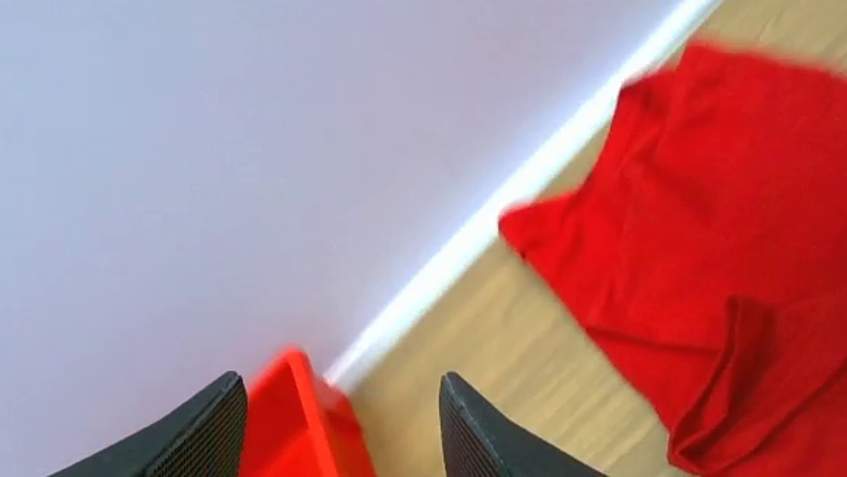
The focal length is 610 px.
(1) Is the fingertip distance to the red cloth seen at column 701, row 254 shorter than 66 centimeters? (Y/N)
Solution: Y
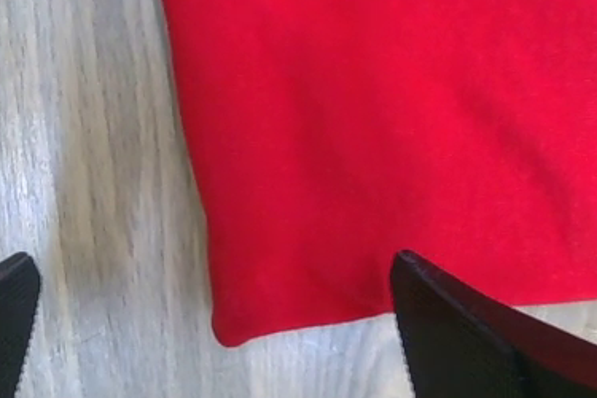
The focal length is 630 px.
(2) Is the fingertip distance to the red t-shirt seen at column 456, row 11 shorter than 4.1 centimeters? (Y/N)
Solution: N
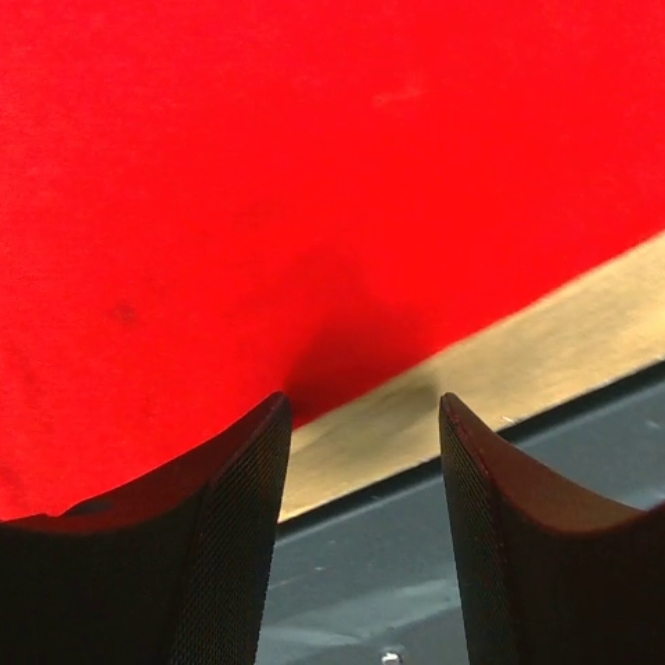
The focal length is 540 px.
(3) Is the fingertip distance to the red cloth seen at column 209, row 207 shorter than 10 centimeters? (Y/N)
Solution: Y
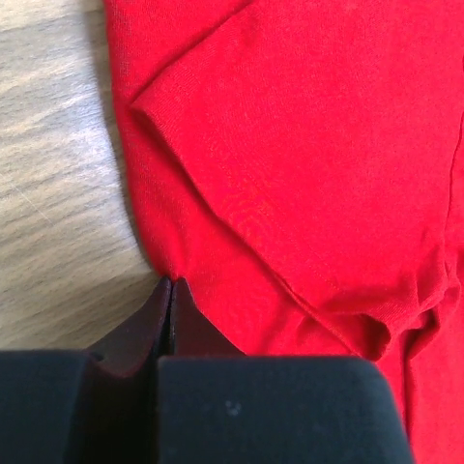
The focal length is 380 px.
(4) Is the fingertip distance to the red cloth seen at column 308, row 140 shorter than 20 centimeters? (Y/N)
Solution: Y
